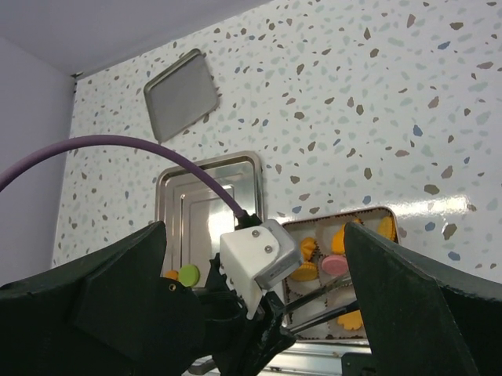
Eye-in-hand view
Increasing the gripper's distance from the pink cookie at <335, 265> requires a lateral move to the left.
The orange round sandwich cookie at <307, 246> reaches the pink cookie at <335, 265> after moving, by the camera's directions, 3.8cm right, 2.6cm down and 2.6cm back.
